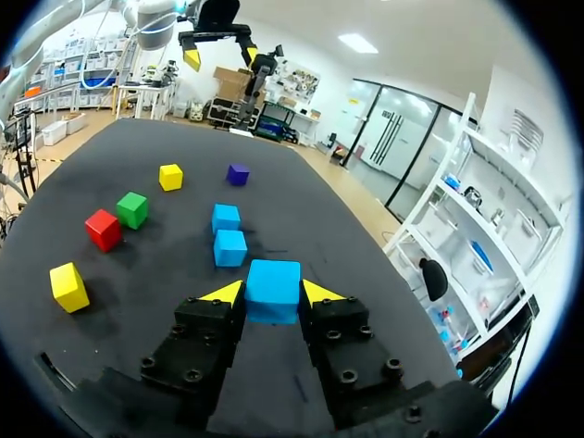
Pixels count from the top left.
Q1. How much farther from the camera is the spot at x=192, y=186 than the spot at x=185, y=285, in inches? Round it. Number only.
A1. 5

Q2. Is it the case that the blue cube at x=272, y=289 lies farther from the camera than the spot at x=193, y=294?
A2. no

Q3. How far does the spot at x=192, y=186 sit from the blue cube at x=272, y=289, in inches? Round it. Number only.
A3. 10

